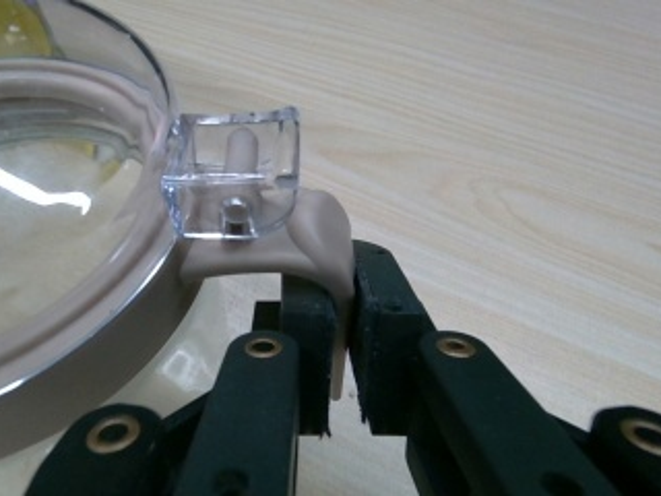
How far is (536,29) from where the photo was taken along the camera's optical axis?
1.101 feet

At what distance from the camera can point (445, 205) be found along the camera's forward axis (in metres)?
0.214

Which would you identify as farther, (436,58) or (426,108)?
(436,58)

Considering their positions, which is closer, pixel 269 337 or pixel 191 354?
pixel 269 337

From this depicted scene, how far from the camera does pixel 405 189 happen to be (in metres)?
0.217

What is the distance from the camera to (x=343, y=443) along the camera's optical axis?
0.470ft

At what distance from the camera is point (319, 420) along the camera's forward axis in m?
0.079

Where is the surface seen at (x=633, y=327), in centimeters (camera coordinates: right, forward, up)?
(11.8, 18.5, -3.1)

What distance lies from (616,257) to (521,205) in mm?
45

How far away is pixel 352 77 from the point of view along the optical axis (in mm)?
271

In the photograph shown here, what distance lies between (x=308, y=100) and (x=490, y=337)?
158 millimetres

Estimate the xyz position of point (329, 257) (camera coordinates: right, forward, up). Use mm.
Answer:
(0, 85, -2)

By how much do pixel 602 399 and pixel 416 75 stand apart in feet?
0.659

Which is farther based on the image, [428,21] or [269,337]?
[428,21]

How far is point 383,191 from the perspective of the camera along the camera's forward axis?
0.703 feet

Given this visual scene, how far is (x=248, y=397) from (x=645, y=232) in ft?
0.739

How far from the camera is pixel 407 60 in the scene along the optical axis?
29.0 centimetres
